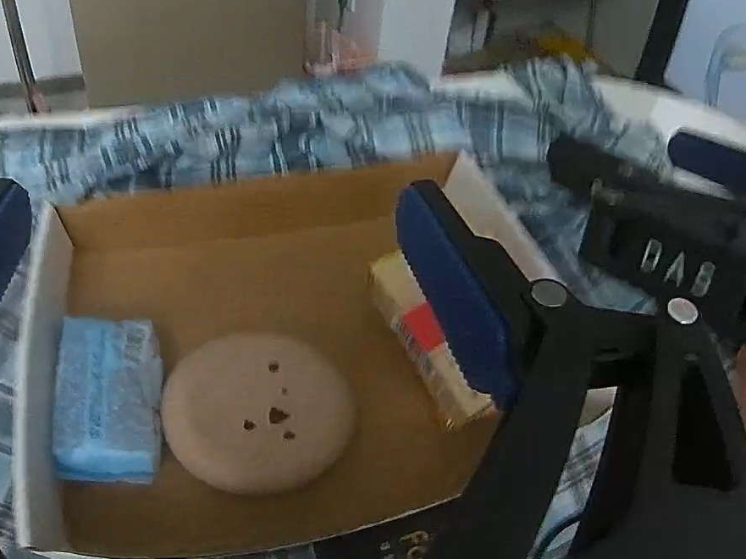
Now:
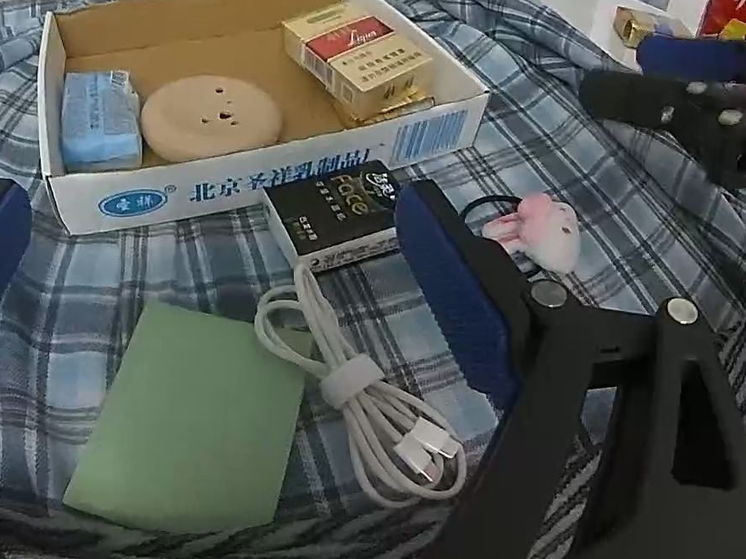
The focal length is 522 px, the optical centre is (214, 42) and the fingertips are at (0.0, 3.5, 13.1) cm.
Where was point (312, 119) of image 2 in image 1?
[394, 410]
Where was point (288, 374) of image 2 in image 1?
out of view
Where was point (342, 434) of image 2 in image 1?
out of view
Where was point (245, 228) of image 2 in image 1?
out of view
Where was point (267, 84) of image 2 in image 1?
[340, 353]
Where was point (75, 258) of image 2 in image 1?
out of view
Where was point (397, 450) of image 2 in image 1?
out of view
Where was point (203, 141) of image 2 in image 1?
[244, 469]
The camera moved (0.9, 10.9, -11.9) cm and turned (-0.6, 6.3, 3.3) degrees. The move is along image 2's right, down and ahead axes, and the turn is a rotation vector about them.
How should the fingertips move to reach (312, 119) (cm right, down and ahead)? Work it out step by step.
Same point in image 1: (394, 410)
Lens distortion: too large to triangulate
Depth by eye ≈ 31.4 cm
Right of the camera ≈ 6.0 cm
Down from the camera ≈ 4.8 cm
Offset = (right, down, depth) - fingertips = (6.0, 4.8, 31.4) - (0.0, 3.5, 13.1) = (6.0, 1.3, 18.3) cm
If I closed now, would that point be between the fingertips? no
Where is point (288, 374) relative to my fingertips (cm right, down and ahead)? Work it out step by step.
Same point in image 1: out of view, so can't triangulate
Depth by eye ≈ 16.5 cm
Right of the camera ≈ 2.8 cm
Down from the camera ≈ 12.4 cm
Offset = (right, down, depth) - fingertips = (2.8, 12.4, 16.5) - (0.0, 3.5, 13.1) = (2.8, 8.9, 3.4) cm
If I closed now, would that point be between the fingertips? no
